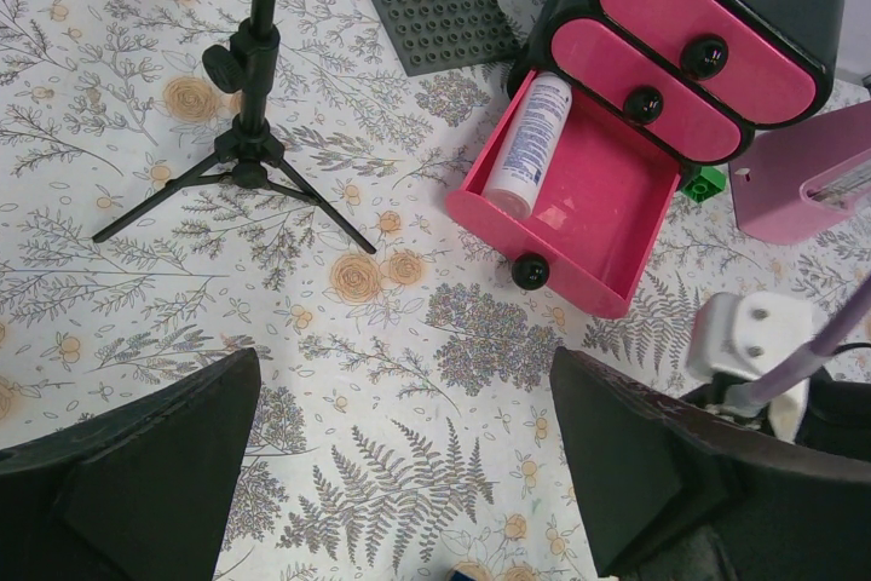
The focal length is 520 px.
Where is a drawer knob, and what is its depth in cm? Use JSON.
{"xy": [703, 55], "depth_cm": 35.6}
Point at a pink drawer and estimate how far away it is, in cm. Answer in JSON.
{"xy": [596, 57], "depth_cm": 41.1}
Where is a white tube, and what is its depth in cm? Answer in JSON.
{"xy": [511, 190], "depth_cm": 40.3}
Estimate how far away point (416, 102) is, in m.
0.459
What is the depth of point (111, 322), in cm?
33.2
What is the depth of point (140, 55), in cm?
38.5
